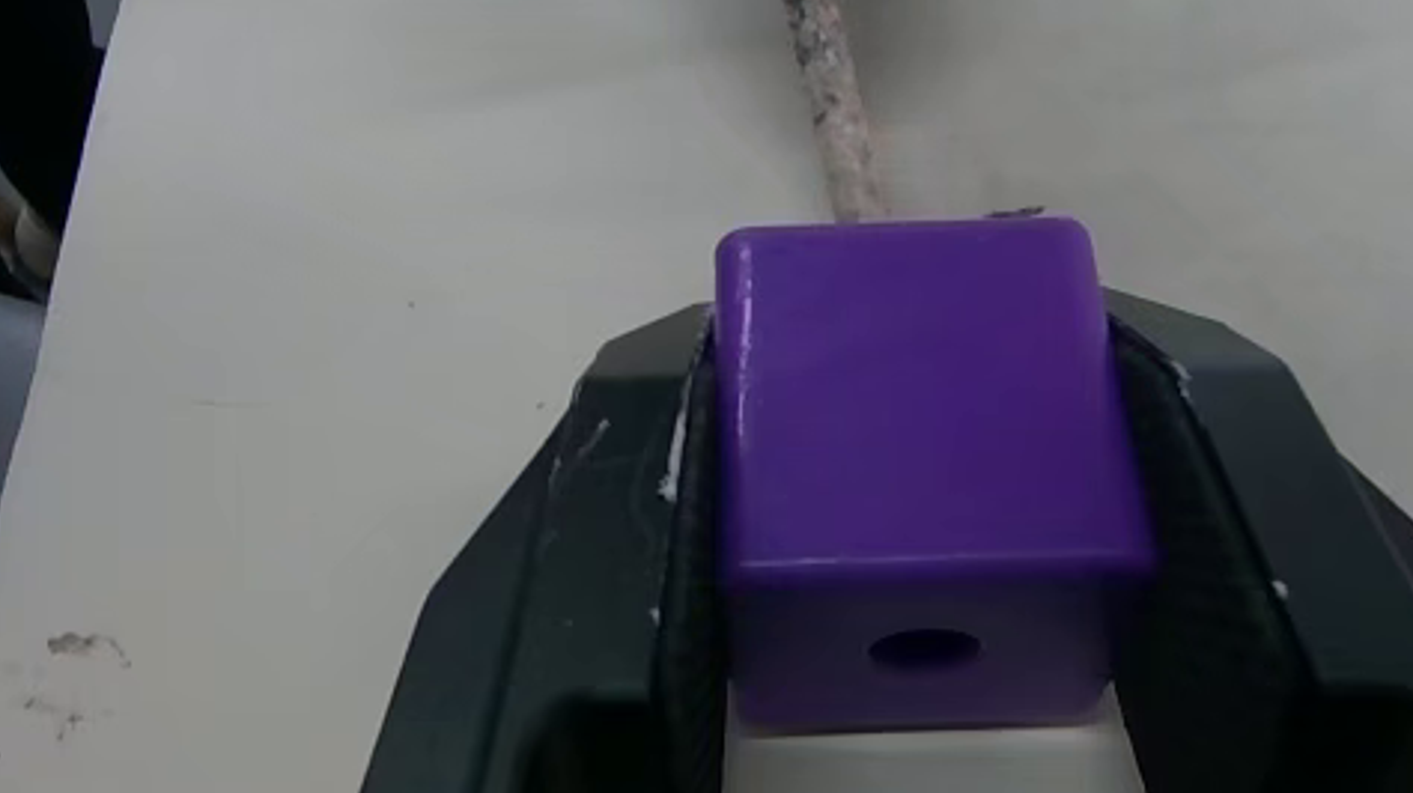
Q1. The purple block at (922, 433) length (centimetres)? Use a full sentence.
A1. Measured along its longest side, the purple block at (922, 433) is about 3.8 centimetres.

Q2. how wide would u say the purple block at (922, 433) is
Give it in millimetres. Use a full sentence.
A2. Measured across, the purple block at (922, 433) comes to 27 millimetres.

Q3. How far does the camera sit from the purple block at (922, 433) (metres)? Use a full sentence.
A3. The camera is separated from the purple block at (922, 433) by 0.077 metres.

